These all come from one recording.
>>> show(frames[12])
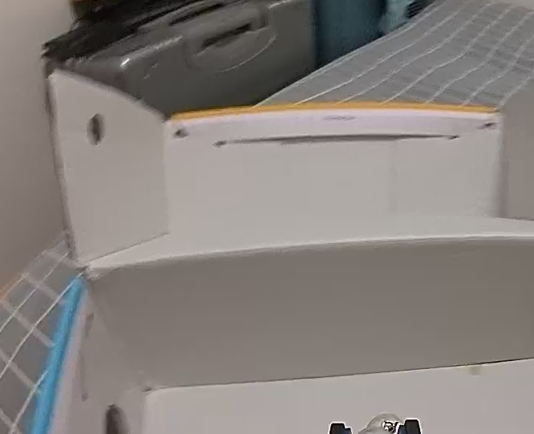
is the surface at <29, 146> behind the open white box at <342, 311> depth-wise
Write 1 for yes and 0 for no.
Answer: 1
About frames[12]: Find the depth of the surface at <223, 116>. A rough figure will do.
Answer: 483 mm
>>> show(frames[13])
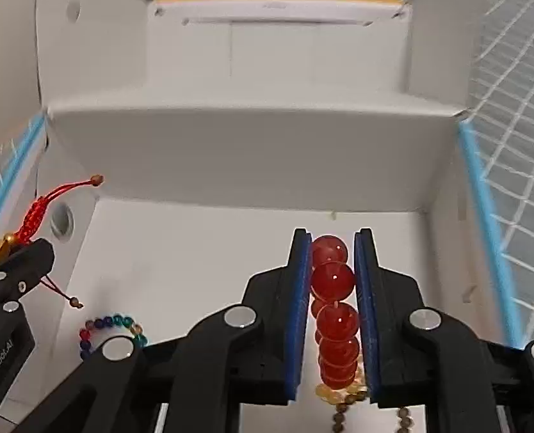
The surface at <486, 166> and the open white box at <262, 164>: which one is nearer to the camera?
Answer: The open white box at <262, 164>
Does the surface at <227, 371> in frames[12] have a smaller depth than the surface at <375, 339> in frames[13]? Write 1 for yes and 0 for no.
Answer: 0
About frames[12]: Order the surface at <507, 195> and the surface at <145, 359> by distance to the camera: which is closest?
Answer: The surface at <145, 359>
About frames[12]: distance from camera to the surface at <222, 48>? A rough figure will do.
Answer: 752 mm
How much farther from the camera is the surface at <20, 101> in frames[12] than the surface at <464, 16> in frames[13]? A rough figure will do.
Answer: 536 mm
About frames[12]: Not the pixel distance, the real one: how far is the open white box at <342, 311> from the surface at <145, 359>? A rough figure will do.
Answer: 135 mm
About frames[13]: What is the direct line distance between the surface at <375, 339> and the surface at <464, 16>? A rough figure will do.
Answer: 262 mm
